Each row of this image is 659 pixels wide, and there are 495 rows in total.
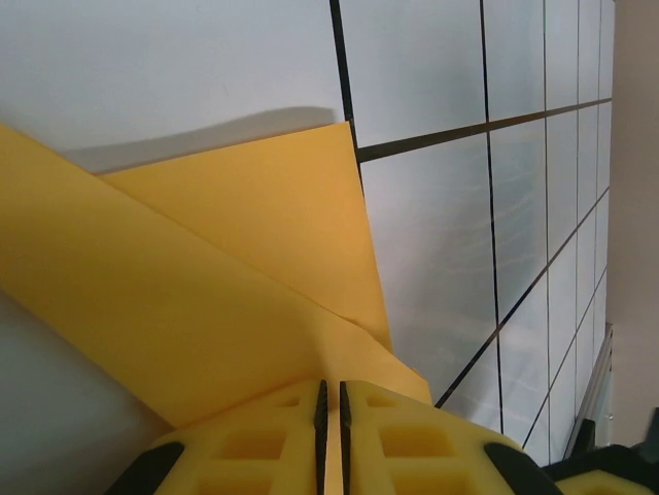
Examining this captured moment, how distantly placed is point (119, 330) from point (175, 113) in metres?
0.038

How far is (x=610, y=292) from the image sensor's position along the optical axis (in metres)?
0.575

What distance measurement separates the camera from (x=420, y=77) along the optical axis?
13.4cm

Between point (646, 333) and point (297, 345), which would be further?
point (646, 333)

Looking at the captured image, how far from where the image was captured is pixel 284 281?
0.096m

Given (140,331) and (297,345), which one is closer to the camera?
(140,331)

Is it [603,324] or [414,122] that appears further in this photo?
[603,324]

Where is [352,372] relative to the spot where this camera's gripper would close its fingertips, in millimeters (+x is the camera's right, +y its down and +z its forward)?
(6, 1, 22)

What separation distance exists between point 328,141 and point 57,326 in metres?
0.068

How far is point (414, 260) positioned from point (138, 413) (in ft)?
0.313

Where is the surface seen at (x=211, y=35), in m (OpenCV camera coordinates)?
(-0.022, -0.040, 0.075)

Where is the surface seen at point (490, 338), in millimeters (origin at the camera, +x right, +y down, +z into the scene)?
(81, 44, 201)

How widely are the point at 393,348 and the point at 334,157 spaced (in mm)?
65

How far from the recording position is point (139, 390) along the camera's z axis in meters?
0.070

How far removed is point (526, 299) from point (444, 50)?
0.531 ft

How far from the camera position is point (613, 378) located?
61.4 cm

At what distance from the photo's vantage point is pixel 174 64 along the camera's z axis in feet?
0.231

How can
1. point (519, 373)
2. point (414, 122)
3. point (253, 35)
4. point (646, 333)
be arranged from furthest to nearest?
point (646, 333) → point (519, 373) → point (414, 122) → point (253, 35)

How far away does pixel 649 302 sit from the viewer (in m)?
0.553

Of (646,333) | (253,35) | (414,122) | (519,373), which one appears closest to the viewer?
(253,35)

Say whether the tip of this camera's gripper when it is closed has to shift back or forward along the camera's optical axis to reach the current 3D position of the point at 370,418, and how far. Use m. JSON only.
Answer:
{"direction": "back", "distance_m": 0.022}

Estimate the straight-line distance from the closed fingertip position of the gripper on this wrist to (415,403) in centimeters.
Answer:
2.3

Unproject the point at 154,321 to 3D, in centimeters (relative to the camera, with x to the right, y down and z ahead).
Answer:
(-3.1, 1.3, 7.3)

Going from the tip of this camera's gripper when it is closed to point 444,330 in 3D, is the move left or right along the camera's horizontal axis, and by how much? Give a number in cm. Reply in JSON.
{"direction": "right", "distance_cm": 4.4}

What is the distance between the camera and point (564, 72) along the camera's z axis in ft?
0.932

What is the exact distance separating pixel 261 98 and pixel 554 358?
318 mm

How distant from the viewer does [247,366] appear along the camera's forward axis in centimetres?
8.9
